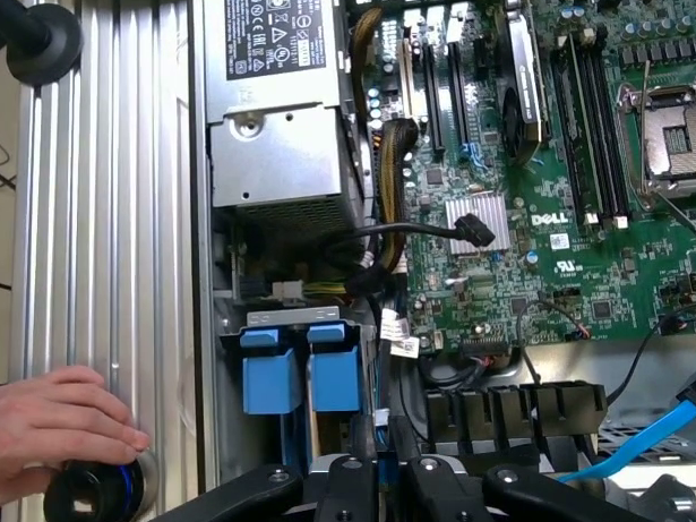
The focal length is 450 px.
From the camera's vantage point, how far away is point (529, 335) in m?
0.332

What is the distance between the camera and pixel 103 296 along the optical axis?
1.316 ft

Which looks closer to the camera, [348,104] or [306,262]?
[348,104]

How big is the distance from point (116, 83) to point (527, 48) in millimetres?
375

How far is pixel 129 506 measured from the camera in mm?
337

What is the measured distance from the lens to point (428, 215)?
1.159 ft

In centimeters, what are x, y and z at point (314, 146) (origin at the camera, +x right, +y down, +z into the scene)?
(-1.6, -5.5, 21.5)

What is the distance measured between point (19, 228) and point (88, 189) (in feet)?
0.248

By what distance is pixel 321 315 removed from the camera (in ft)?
0.696

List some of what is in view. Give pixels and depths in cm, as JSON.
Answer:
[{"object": "black knob", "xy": [95, 496], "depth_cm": 31.9}]

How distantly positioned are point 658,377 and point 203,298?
1.089 feet

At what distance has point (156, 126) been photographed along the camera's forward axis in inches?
16.53

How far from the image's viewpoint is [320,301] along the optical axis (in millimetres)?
284

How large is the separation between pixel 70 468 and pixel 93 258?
17.9cm

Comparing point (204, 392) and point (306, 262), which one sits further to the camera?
point (306, 262)

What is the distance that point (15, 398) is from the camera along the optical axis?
320 mm

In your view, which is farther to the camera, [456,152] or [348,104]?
[456,152]

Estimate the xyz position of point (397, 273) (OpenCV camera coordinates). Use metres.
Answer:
(0.033, 0.008, 0.297)
